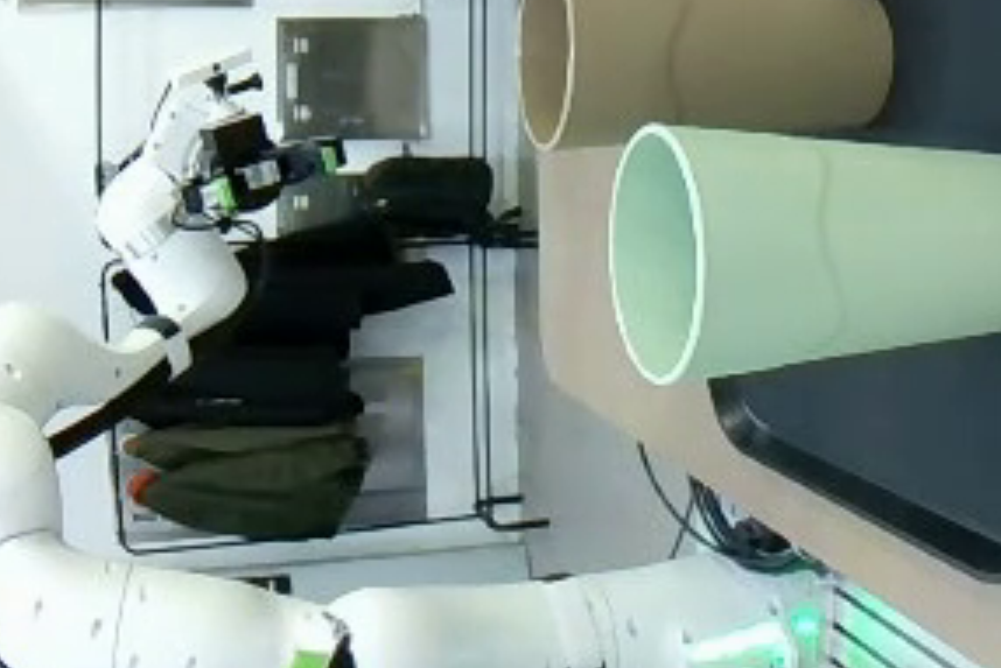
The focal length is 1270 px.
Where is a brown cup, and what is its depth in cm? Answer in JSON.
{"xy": [628, 43], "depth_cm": 50.9}
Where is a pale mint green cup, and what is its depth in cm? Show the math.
Location: (761, 246)
Edges: (841, 141), (841, 354)
Size in the image = 354 - 141 = 213 px
Physical size: about 7.2 cm
Distance from the camera = focal length * physical size / size in the image = 1270 * 7.2 / 213 = 42.9 cm
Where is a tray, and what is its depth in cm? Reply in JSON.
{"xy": [946, 445], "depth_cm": 54.8}
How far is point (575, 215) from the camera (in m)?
1.034
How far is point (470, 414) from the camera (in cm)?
445.4
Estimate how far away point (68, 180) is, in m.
3.811
